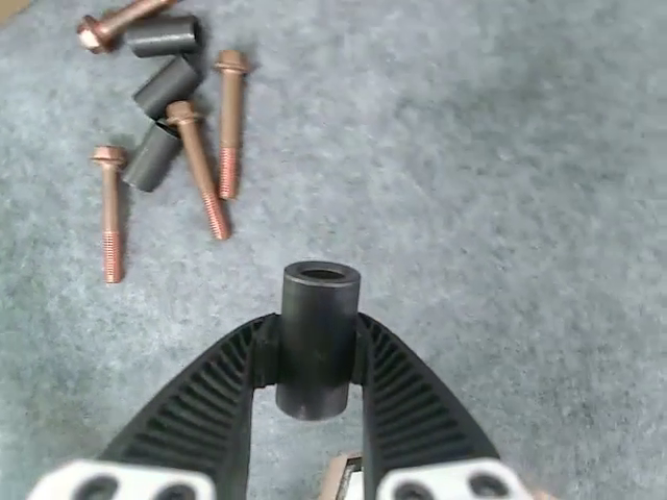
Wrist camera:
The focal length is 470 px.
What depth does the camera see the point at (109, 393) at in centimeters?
Depth: 27.5 centimeters.
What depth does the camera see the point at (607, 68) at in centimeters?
Depth: 23.1 centimeters.
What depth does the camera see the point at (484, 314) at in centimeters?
Depth: 24.9 centimeters.
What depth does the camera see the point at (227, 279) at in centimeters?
Depth: 26.2 centimeters.
